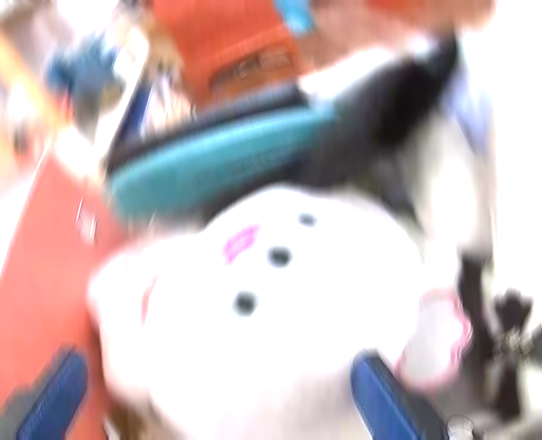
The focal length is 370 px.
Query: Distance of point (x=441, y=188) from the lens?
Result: That's 15.8 cm.
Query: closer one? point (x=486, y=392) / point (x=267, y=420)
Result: point (x=267, y=420)
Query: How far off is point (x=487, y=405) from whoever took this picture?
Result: Its depth is about 15.2 cm.
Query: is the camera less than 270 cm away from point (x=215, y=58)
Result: yes
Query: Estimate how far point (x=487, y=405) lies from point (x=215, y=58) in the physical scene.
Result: Approximately 130.3 cm.
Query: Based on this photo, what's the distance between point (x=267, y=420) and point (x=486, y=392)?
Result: I get 12.2 cm.
